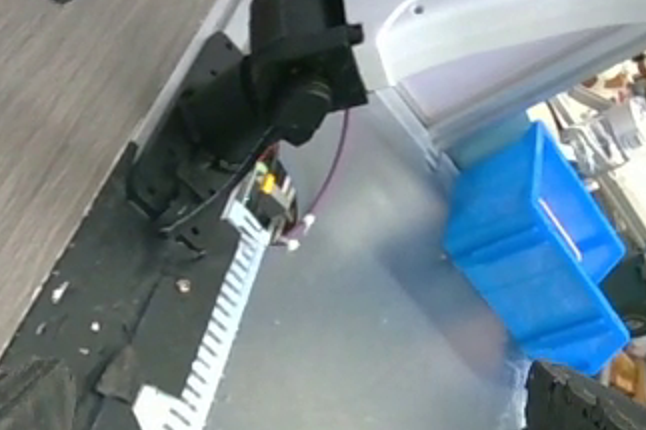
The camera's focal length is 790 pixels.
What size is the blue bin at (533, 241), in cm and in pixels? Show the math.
True size ≈ 25.0 cm
Edges: (479, 163), (610, 357)
Size in the image = √((610 - 479)² + (357 - 163)²) = 234 px
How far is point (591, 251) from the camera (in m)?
0.913
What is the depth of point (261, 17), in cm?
48.7
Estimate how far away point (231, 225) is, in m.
0.564
